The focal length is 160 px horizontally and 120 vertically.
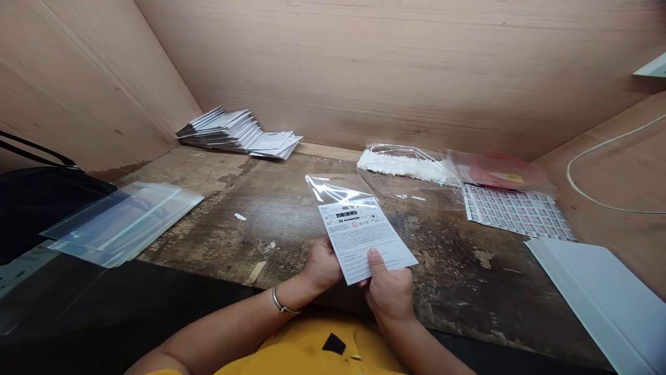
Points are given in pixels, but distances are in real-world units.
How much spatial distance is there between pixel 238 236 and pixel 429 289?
397 mm

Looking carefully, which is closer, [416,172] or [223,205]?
[223,205]

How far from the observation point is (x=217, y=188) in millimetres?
451

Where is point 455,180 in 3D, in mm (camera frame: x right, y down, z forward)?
(381, -28, 483)

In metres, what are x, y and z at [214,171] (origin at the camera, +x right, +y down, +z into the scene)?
(-0.335, -0.066, 0.497)

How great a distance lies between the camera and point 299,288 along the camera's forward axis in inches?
9.11

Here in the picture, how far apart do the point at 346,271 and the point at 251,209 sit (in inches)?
11.35

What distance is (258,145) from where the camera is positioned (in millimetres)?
552

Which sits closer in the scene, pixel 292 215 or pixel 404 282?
pixel 404 282

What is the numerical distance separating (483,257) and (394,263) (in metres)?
0.262

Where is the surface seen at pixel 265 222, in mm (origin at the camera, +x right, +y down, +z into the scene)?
(-140, 106, 382)

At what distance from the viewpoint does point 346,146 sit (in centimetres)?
60.6

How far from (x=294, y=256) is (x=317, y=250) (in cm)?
9.4

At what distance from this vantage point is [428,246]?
1.187ft

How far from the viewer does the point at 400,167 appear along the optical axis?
1.706ft

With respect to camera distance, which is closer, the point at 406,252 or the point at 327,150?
the point at 406,252

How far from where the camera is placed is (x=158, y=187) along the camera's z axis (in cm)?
41.6

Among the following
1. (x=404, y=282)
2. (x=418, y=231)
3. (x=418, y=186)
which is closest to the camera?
(x=404, y=282)

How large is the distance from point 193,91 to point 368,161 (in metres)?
0.662

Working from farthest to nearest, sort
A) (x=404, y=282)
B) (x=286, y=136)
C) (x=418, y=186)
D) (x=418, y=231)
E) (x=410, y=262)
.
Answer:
(x=286, y=136)
(x=418, y=186)
(x=418, y=231)
(x=410, y=262)
(x=404, y=282)

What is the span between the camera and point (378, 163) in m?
0.542

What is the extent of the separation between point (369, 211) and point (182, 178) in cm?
52.9

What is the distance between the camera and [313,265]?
0.815 feet
